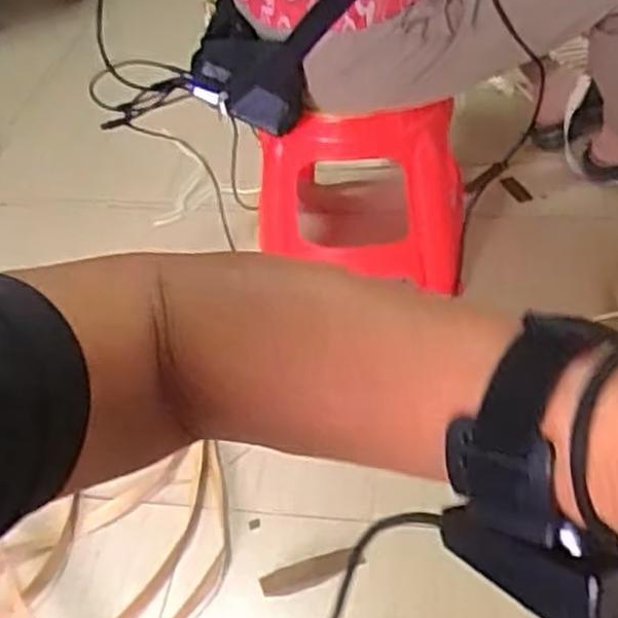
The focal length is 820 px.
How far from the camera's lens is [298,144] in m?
1.140

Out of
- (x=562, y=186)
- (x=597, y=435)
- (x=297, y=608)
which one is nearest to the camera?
(x=597, y=435)

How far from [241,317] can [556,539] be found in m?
0.134

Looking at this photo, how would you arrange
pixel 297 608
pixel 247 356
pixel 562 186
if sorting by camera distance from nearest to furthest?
pixel 247 356 < pixel 297 608 < pixel 562 186

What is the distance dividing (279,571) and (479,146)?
43.53 inches

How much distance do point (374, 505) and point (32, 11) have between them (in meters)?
1.795

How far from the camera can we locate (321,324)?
28.8 centimetres

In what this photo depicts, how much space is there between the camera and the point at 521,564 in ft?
0.901

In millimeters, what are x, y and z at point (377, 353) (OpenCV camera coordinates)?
(23, 15, 274)

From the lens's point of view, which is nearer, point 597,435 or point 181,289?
point 597,435

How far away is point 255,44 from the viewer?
1.024 metres

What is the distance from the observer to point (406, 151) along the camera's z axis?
1.141 meters

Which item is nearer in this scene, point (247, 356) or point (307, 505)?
point (247, 356)

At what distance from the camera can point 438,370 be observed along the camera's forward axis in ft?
0.855

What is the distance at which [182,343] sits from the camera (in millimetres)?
315

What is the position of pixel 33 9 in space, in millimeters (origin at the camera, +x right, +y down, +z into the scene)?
(-723, -782, 2227)

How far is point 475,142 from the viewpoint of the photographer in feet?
5.744

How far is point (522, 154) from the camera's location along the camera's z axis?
4.717 ft

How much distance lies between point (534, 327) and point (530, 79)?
1.473 meters

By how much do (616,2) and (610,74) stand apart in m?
0.191

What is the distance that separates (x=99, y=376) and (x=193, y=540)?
2.488 ft

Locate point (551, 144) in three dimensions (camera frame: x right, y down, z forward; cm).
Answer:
(41.9, -28.2, 143.2)

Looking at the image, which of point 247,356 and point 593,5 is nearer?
point 247,356
